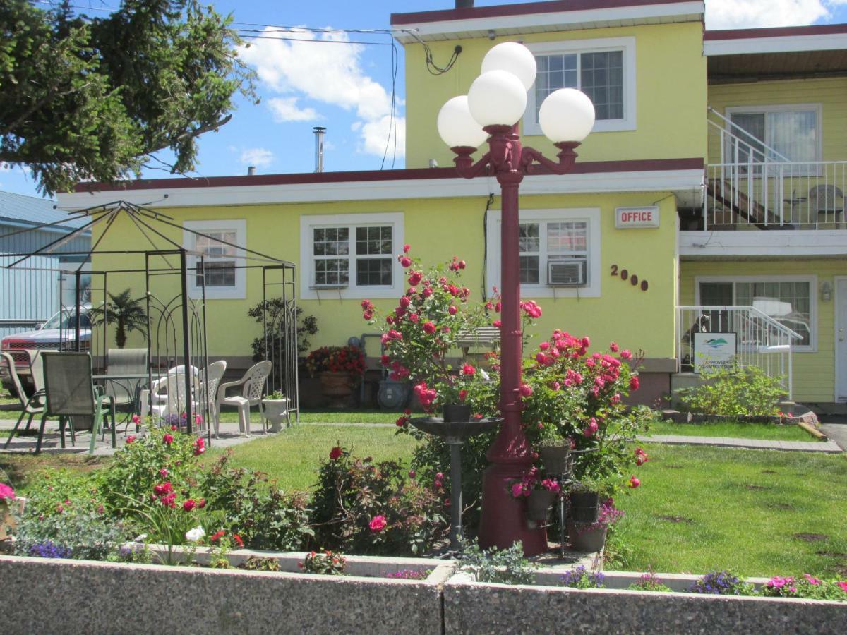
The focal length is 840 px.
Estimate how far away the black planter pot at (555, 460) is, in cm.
483.6
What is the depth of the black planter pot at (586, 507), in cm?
496.1
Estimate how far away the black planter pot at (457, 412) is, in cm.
501.6
